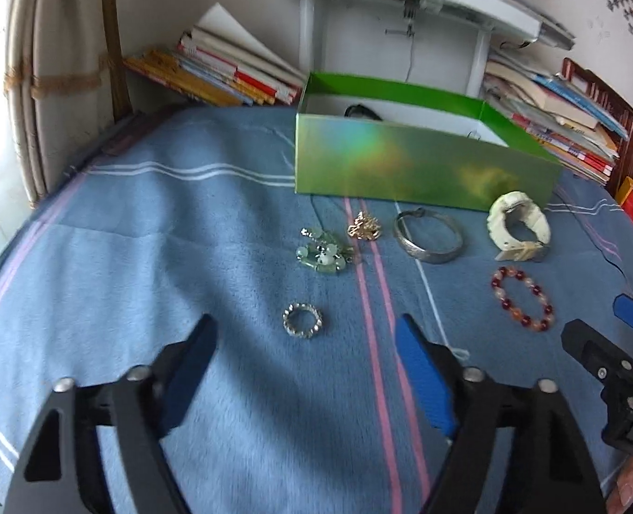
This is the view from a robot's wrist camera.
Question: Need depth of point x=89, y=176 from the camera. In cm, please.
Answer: Somewhere near 26 centimeters.

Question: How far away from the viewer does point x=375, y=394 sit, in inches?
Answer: I'd say 5 inches.

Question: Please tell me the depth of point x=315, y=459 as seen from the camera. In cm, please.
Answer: 11 centimeters, roughly.

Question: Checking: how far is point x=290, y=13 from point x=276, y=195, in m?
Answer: The distance is about 0.44 meters.

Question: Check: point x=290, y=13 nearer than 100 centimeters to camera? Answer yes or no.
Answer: Yes

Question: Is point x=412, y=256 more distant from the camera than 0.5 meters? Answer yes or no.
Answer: No

